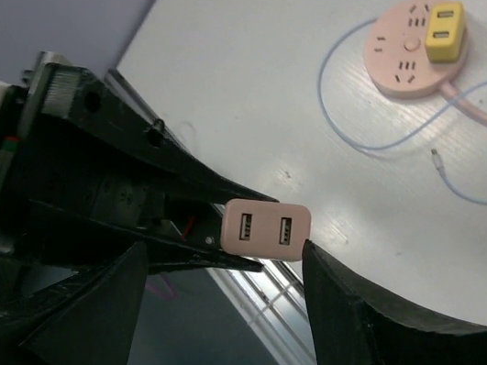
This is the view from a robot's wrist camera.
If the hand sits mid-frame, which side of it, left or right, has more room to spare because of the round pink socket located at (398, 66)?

Left

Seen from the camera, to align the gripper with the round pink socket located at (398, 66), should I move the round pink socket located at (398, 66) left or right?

Left

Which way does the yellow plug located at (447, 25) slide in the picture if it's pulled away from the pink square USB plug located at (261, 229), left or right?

Right

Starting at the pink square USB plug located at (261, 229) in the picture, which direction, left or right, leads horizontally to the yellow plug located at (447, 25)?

Right

